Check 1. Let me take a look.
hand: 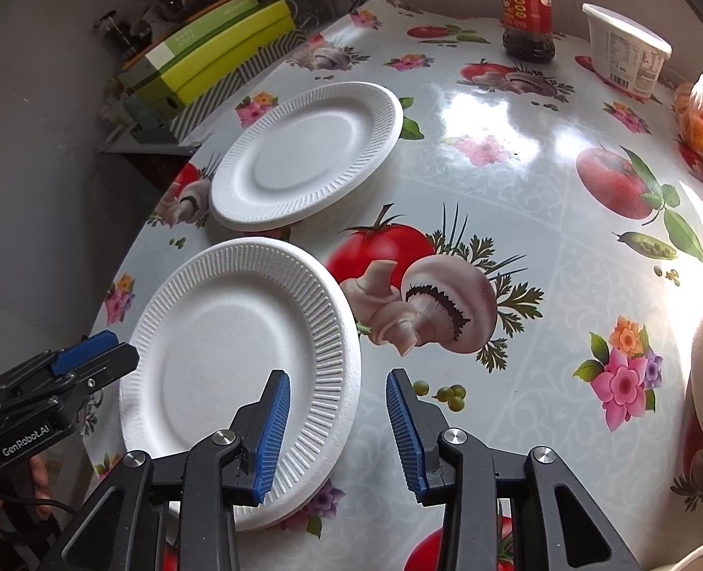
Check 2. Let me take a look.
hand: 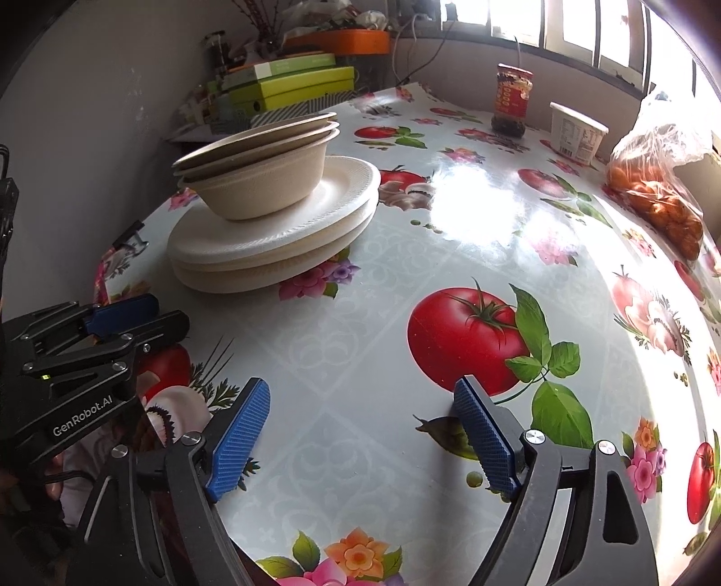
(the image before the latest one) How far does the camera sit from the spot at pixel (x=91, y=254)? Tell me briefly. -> Close to 76.0 centimeters.
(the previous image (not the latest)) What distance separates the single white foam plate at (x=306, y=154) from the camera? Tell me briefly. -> That's 23.2 centimeters.
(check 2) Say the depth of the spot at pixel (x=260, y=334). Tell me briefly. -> Looks like 14.8 centimeters.
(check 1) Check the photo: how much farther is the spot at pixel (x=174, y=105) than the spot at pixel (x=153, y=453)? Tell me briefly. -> The spot at pixel (x=174, y=105) is 21.4 centimeters farther back.
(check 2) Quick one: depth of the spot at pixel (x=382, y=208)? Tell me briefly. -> It's 21.7 centimeters away.
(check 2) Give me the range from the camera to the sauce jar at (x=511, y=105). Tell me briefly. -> Approximately 32.8 centimeters.
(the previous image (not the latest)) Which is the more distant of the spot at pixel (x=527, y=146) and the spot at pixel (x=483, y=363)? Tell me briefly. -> Probably the spot at pixel (x=527, y=146).
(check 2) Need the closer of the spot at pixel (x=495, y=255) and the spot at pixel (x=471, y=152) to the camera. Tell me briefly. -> Looks like the spot at pixel (x=495, y=255).
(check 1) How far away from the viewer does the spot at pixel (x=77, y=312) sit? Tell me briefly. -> 75.3 centimeters, roughly.
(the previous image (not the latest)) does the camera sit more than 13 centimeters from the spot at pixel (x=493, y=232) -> Yes.
